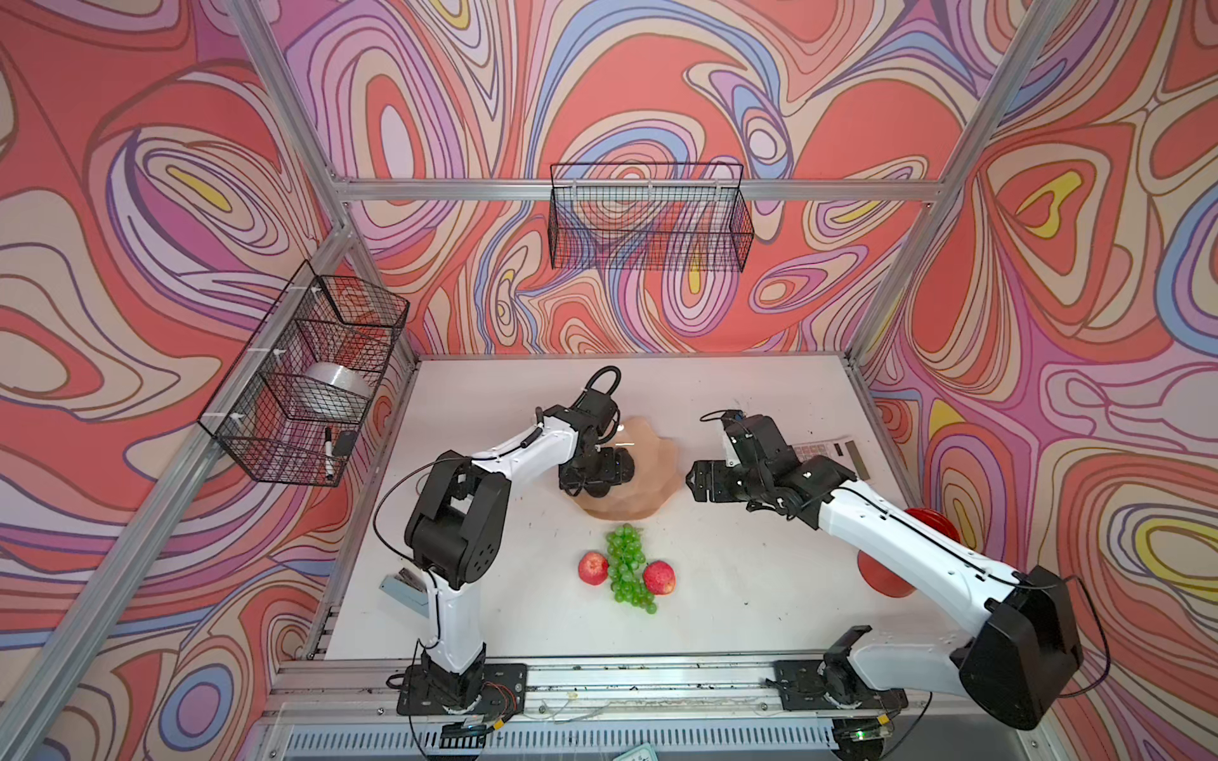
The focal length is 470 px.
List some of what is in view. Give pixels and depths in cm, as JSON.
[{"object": "green grape bunch", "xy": [625, 553], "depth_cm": 84.5}]
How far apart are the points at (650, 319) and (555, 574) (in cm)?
66.4
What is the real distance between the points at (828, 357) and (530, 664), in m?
1.034
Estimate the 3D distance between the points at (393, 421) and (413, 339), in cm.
22.4
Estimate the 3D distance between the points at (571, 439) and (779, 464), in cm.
29.0
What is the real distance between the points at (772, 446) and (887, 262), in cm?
72.7
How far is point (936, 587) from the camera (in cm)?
46.3
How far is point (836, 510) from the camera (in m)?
0.538
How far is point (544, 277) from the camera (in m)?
1.100
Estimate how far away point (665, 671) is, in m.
0.781
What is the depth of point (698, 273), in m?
1.108
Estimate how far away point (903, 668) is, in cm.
56.2
